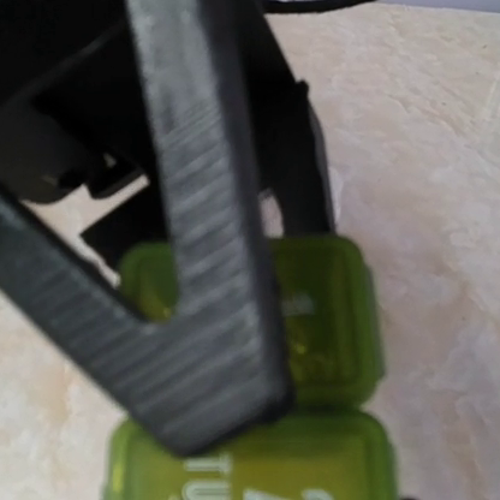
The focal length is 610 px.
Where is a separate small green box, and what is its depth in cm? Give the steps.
Pixel: (310, 457)
Edge pixels: (109, 456), (392, 456)
Size in the image = 392 - 109 = 283 px
Physical size: about 4.0 cm
Depth = focal length * physical size / size in the image = 610 * 4.0 / 283 = 8.6 cm
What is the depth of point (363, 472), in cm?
8.0
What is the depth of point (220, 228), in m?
0.07
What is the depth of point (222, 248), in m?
0.07
